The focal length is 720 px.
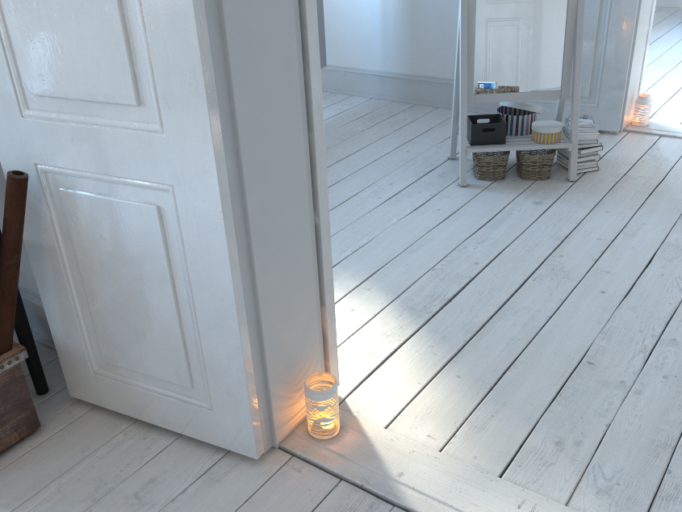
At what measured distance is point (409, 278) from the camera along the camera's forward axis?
8.85 feet

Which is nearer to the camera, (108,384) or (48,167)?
(48,167)

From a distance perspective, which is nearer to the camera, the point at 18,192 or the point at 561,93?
the point at 18,192

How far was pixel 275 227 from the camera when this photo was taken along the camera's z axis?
1682mm

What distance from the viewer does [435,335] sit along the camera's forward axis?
2354 mm

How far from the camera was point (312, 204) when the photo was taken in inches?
71.2

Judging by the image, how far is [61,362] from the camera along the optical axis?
205 cm

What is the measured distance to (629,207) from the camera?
315 centimetres

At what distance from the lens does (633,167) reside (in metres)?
3.57

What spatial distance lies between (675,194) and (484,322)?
1.43 meters

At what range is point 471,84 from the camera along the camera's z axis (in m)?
3.38

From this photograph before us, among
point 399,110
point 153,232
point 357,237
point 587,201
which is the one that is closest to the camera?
point 153,232

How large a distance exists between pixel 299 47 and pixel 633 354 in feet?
4.56

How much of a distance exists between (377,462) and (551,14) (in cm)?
233

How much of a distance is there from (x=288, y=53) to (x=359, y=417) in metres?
1.01

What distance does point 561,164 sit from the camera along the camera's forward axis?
11.9 ft

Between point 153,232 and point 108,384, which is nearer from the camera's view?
point 153,232

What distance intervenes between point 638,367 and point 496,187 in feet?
4.72

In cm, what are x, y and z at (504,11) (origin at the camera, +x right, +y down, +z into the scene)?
(74, -110, 327)

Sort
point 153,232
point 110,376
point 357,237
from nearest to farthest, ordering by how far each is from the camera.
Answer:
point 153,232
point 110,376
point 357,237

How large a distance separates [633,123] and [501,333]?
230 cm

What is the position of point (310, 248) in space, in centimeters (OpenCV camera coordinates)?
(-8, -2, 182)

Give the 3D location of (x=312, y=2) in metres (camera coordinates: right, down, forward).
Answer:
(-0.06, -0.56, 1.60)
